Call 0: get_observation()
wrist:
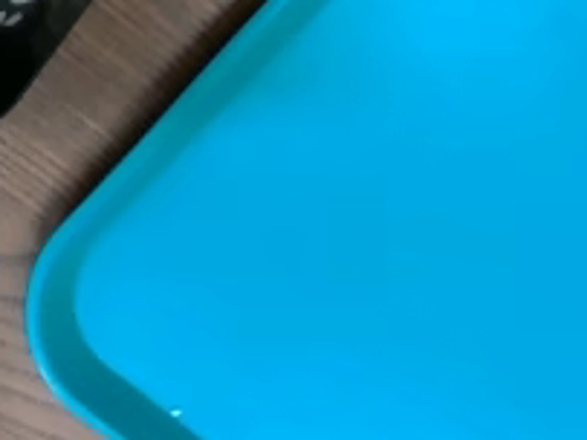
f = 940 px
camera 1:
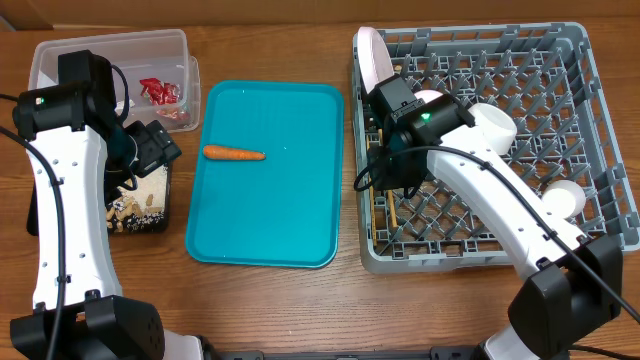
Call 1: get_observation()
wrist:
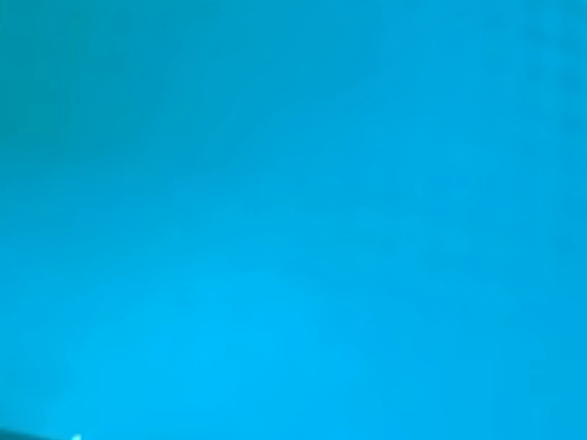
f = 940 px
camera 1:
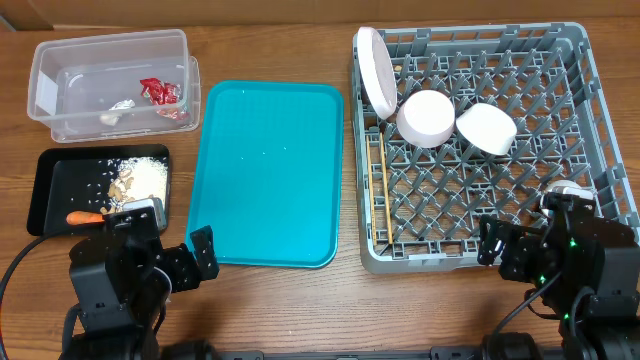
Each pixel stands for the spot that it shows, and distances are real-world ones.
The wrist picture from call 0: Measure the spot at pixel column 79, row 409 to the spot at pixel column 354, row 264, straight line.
10.2 cm.

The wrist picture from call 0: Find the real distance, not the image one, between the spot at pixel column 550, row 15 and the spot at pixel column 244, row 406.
16.3 cm.

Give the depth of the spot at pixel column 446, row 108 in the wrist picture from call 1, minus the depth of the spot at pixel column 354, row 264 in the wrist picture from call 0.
6.9 cm.

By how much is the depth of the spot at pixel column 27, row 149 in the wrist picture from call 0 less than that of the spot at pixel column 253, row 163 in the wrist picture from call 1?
6.7 cm.

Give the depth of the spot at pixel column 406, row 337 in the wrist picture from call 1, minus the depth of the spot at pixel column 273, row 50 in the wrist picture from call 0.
7.3 cm.

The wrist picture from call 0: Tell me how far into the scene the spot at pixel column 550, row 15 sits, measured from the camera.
29.2 cm.

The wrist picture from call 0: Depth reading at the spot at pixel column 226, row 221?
30.4 cm.

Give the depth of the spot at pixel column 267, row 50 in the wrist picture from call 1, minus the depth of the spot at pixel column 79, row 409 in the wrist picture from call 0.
6.0 cm.

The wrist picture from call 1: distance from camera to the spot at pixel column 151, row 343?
32.6 cm.

